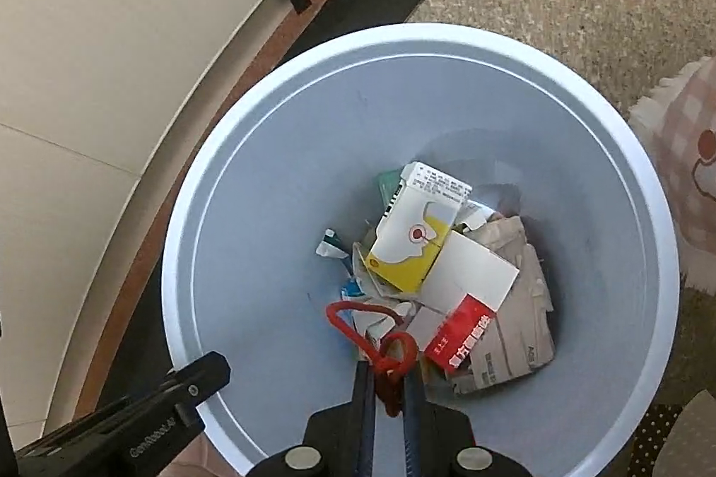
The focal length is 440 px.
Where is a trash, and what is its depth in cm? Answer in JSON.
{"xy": [415, 226], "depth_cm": 32.3}
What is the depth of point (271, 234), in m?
0.275
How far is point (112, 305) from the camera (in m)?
0.495
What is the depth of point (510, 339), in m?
0.339
